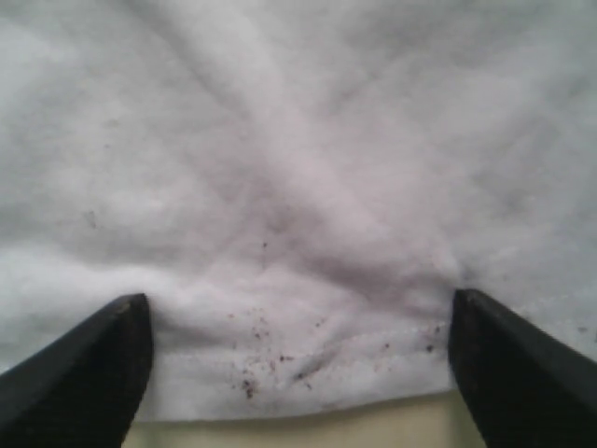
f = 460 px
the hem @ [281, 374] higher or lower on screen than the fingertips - Lower.
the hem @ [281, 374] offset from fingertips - 6 mm left, 13 mm down and 3 mm back.
